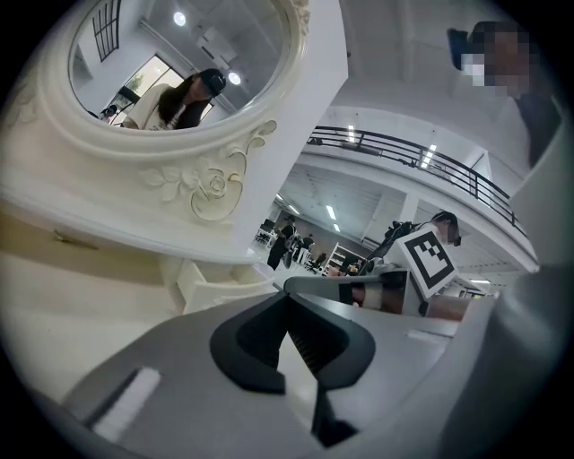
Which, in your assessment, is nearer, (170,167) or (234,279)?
(170,167)

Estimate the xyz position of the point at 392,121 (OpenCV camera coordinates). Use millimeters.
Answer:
(3112, -3118, 2710)

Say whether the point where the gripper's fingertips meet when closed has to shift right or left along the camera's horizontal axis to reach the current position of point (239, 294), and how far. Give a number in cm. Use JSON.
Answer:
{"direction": "left", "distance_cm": 7.3}

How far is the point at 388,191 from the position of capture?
2.018 m

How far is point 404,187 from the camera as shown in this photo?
1764mm

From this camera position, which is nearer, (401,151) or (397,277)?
(397,277)

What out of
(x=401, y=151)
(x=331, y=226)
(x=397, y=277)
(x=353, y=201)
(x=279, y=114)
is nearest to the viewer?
(x=397, y=277)

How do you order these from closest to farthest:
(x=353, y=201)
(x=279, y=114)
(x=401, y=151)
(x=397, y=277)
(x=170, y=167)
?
(x=397, y=277) < (x=170, y=167) < (x=279, y=114) < (x=401, y=151) < (x=353, y=201)

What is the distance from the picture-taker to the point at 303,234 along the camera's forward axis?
6008 millimetres

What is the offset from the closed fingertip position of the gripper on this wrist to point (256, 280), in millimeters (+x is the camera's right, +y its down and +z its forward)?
(-71, 58, 165)

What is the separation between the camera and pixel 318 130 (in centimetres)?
305.1

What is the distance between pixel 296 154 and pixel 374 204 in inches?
121.88

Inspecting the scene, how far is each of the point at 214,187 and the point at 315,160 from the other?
9.156 feet

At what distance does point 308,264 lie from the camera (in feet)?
19.449

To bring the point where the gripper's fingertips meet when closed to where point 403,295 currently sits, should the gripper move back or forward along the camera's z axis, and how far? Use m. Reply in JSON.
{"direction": "back", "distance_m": 0.023}

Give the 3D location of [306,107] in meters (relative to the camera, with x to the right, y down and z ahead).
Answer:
(0.079, -0.466, 0.415)

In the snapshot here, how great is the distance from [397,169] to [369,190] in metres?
0.694

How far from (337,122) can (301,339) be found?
5516mm

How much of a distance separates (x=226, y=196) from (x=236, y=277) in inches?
7.62

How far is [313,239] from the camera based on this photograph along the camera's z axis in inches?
229.55

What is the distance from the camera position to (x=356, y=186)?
257.7 cm

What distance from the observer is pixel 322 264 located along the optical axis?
5.631 metres

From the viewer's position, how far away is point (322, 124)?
13.288 feet

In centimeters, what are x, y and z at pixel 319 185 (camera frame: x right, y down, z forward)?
(92.3, -116.7, 351.6)

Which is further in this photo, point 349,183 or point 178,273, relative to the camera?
point 349,183

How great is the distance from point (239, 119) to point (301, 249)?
618.3 cm

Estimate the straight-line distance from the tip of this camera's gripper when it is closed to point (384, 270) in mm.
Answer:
90
